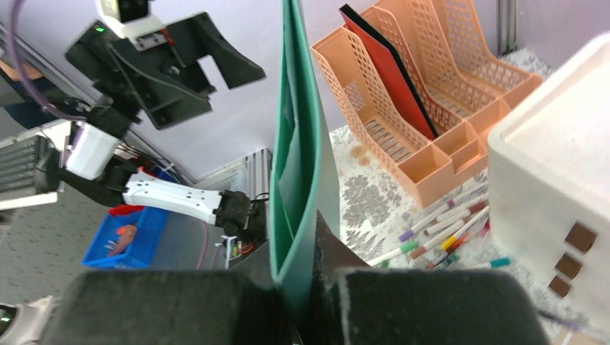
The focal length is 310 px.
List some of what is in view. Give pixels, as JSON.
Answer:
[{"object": "black folder", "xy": [392, 72]}]

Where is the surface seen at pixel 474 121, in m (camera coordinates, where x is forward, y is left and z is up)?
(0.610, -0.328, 0.107)

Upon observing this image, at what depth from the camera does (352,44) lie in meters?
0.674

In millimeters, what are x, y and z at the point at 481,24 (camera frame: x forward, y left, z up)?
(779, -439, 383)

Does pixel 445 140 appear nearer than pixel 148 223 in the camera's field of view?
Yes

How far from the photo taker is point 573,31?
1.952 ft

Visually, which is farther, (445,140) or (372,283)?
(445,140)

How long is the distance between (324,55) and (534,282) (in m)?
0.582

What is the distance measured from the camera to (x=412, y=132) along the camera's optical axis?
671 mm

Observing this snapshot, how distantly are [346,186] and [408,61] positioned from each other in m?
0.315

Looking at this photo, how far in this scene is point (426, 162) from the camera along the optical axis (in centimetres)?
62.2

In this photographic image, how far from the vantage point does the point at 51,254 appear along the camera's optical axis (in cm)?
199.0

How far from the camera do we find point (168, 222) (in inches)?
38.85

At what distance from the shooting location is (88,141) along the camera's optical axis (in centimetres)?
51.3

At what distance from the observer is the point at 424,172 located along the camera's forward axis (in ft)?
2.085

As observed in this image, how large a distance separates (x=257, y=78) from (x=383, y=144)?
47.7cm

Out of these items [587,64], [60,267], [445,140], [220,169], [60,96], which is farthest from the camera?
[60,267]

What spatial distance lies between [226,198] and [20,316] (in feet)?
2.562
